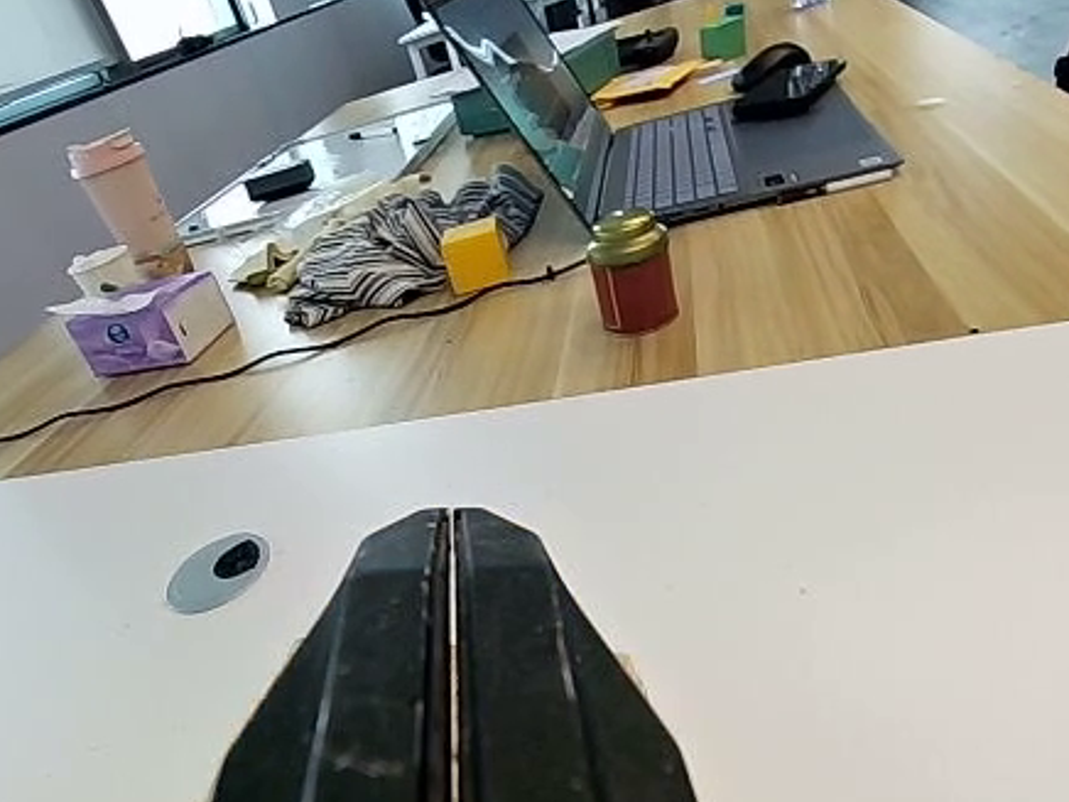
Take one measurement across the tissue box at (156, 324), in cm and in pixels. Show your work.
Real span ~ 15.3 cm
Edges: (77, 345), (226, 307)
Apparent span = sqrt((226 - 77)**2 + (345 - 307)**2) = 154 px
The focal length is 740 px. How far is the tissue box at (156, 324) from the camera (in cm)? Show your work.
Distance from the camera = focal length * real span / apparent span = 740 * 15.3 / 154 = 73.5 cm
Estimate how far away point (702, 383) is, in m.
0.400
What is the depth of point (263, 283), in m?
0.854
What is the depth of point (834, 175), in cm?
58.6
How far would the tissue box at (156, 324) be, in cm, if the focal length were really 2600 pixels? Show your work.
Distance from the camera = focal length * real span / apparent span = 2600 * 15.3 / 154 = 258.3 cm
